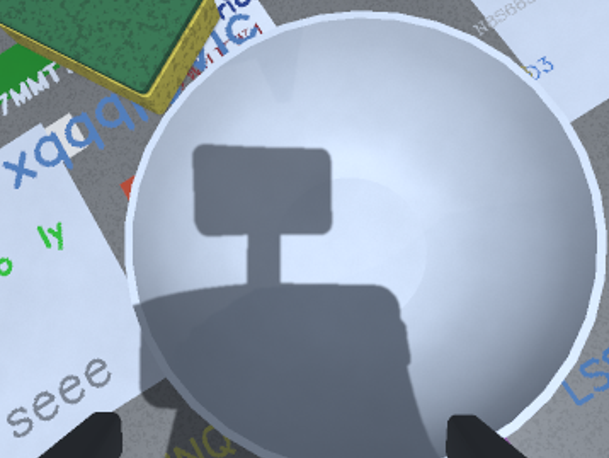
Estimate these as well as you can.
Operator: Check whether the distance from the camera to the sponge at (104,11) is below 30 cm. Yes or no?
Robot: yes
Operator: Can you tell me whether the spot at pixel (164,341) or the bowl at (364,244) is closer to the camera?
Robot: I'd say the spot at pixel (164,341).
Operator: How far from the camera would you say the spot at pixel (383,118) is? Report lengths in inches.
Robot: Around 9.3 in.
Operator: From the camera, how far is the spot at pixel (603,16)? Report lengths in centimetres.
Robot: I'd say 25.8 cm.
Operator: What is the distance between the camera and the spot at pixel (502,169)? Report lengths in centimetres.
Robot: The spot at pixel (502,169) sits about 21.8 cm away.
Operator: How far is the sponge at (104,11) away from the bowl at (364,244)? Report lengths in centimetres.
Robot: 16.4 cm or so.
